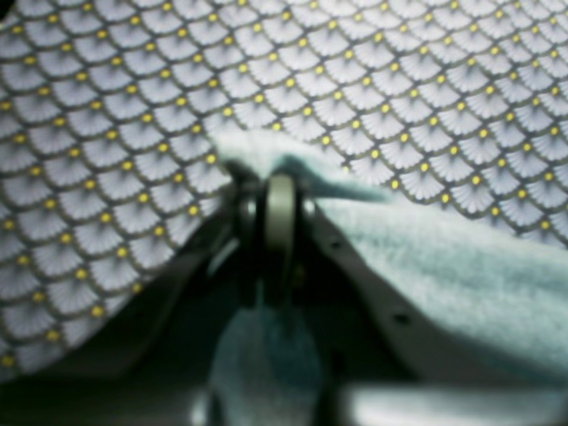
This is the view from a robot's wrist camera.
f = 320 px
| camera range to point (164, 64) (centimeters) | 24.3 |
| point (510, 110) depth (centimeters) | 24.7 |
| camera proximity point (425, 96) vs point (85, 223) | point (85, 223) |
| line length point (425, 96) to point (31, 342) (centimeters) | 31.4 |
